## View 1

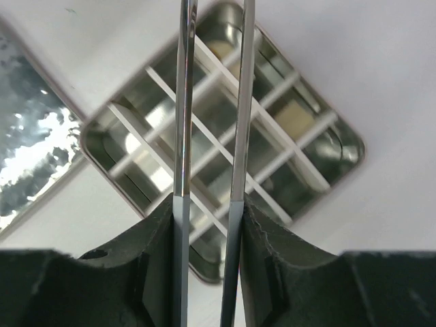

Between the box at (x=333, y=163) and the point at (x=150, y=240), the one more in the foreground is the point at (x=150, y=240).
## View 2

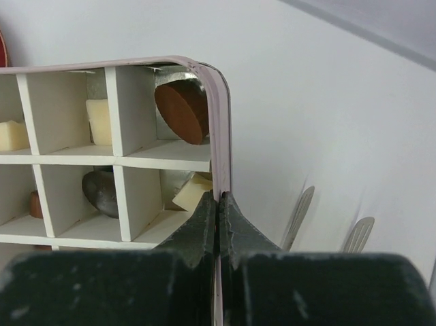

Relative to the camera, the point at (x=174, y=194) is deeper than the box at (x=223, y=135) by 42 mm.
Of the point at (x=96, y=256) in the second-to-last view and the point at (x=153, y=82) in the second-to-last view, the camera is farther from the point at (x=153, y=82) in the second-to-last view.
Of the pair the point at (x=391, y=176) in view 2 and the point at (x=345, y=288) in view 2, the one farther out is the point at (x=391, y=176) in view 2.
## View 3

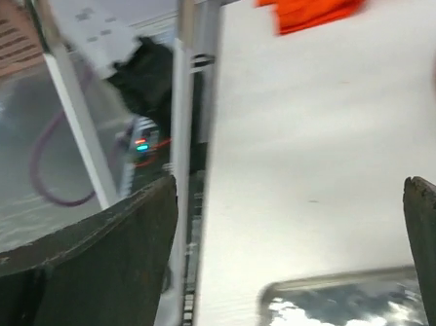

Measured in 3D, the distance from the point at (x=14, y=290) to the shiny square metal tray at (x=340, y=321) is 389 mm.
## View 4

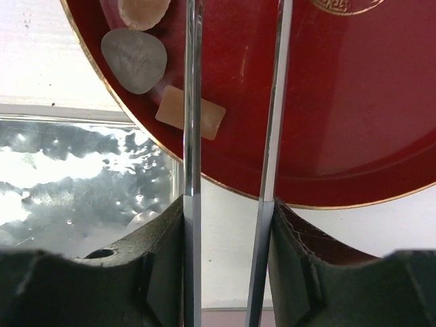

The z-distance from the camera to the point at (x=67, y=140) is 191 mm.
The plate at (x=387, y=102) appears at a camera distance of 188 mm.
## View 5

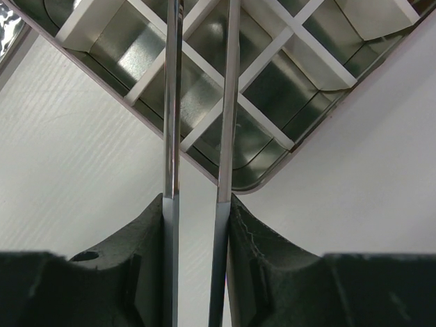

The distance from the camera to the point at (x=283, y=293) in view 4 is 86 mm.
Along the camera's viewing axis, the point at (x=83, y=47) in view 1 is 299 mm out.
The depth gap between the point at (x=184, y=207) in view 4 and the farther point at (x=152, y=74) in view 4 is 41 mm.
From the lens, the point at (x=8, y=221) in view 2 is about 173 mm away.
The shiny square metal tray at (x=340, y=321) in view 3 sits 403 mm from the camera.
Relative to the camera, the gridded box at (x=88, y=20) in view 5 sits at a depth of 162 mm.
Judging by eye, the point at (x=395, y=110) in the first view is 296 mm from the camera.
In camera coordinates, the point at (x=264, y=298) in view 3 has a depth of 452 mm.
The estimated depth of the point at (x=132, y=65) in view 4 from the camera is 158 mm.
